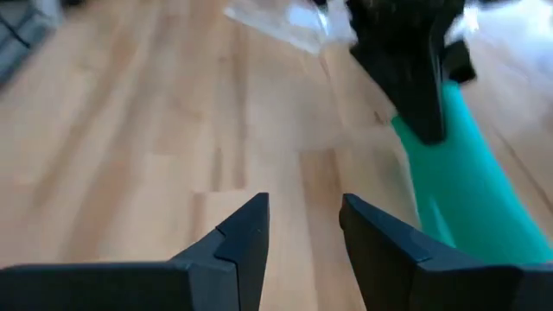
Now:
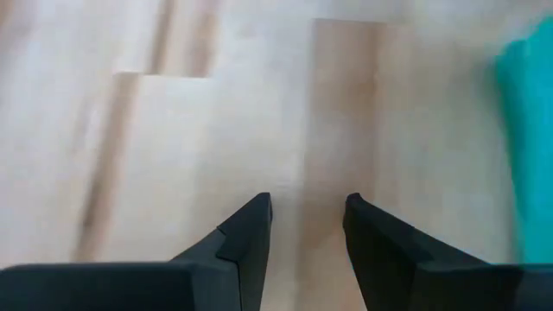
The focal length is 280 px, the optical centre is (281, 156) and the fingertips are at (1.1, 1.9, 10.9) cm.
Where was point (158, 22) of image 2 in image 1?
[214, 158]
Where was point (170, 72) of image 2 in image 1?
[224, 189]
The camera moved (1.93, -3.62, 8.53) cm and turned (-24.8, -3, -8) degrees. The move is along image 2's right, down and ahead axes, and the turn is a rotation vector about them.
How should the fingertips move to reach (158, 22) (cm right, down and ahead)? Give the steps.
Same point in image 1: (214, 158)
Lens distortion: small
Corrected for the turn = (214, 158) rotated by (24.8, 3, 8) degrees = (233, 20)
Disparity in x = 233 − 158 = 75 px
Pixels from centre = 233 − 281 = -48 px
Depth = (focal length × move right − pixels from centre × move ahead) ÷ disparity = (280 × 1.93 − (-48) × 8.53) ÷ 75 = (540.4 − (-409.44)) ÷ 75 = 949.84 ÷ 75 = 12.7 cm
Right of the camera = (x − centre x) × depth ÷ focal length = (158 − 281) × 12.7 ÷ 280 = -5.6 cm
Down from the camera = (y − centre y) × depth ÷ focal length = (22 − 156) × 12.7 ÷ 280 = -6.1 cm
From the fingertips = (right, down, depth) − fingertips = (-5.6, -6.1, 12.7) − (1.1, 1.9, 10.9) = (-6.7, -8.0, 1.8) cm
Would closing now pinch that exact spot? no
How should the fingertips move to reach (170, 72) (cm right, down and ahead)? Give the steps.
Same point in image 1: (224, 189)
Lens distortion: small
Corrected for the turn = (224, 189) rotated by (24.8, 3, 8) degrees = (241, 57)
Disparity in x = 241 − 170 = 71 px
Pixels from centre = 241 − 281 = -40 px
Depth = (focal length × move right − pixels from centre × move ahead) ÷ disparity = (280 × 1.93 − (-40) × 8.53) ÷ 71 = (540.4 − (-341.2)) ÷ 71 = 881.6 ÷ 71 = 12.4 cm
Right of the camera = (x − centre x) × depth ÷ focal length = (170 − 281) × 12.4 ÷ 280 = -4.9 cm
Down from the camera = (y − centre y) × depth ÷ focal length = (72 − 156) × 12.4 ÷ 280 = -3.7 cm
From the fingertips = (right, down, depth) − fingertips = (-4.9, -3.7, 12.4) − (1.1, 1.9, 10.9) = (-6.0, -5.6, 1.5) cm
Would closing now pinch that exact spot? no
